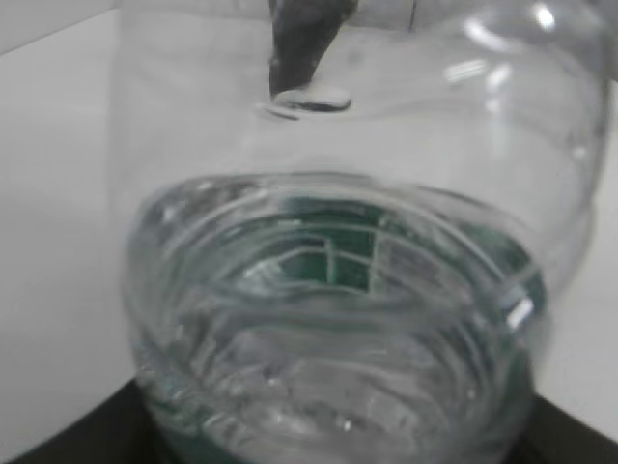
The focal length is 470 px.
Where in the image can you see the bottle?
(328, 318)

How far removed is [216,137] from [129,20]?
0.338 m

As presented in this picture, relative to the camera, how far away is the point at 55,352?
166 mm

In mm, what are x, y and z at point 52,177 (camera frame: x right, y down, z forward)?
(-143, -22, 268)

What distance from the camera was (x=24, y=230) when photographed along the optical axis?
0.736 ft

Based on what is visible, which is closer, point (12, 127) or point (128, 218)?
point (128, 218)

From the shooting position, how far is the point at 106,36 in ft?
1.749

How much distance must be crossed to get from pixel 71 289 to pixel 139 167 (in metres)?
0.116

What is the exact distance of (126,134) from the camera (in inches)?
12.94

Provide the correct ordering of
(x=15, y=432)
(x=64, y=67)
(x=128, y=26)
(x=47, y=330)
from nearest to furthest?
1. (x=15, y=432)
2. (x=47, y=330)
3. (x=64, y=67)
4. (x=128, y=26)

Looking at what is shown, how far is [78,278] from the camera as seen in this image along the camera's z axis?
7.81 inches

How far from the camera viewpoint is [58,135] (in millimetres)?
312

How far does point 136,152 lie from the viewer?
12.18 inches

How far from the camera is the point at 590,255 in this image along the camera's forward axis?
9.48 inches

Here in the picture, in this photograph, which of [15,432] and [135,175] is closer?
[15,432]

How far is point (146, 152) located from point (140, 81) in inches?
5.37

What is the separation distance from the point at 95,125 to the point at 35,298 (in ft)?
0.579

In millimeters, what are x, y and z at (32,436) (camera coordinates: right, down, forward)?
(-81, 64, 140)
